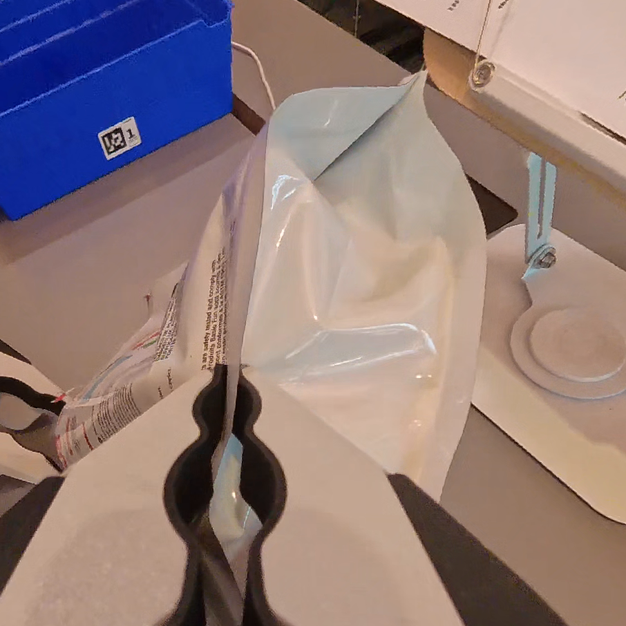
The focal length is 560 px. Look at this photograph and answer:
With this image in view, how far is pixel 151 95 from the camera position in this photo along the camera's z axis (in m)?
0.570

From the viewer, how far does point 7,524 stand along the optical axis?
0.239 feet

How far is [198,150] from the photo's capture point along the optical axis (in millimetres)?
612

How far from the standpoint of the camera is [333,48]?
71.9 centimetres

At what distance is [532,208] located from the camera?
41.1 centimetres

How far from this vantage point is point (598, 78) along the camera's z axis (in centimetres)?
31.1

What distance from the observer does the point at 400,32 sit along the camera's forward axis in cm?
273.6
